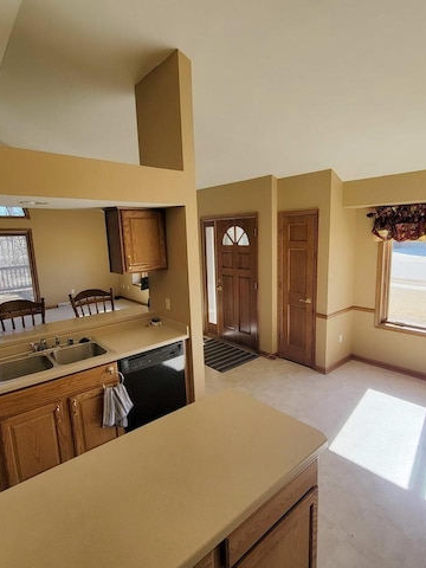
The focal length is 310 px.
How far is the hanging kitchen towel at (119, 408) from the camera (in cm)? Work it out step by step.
Edge pixels: (119, 382), (119, 428)
Actual span: about 32.7 cm
Span in pixels = 428 - 382 = 46 px
Distance from the camera = focal length * actual span / span in pixels = 310 * 32.7 / 46 = 220.4 cm
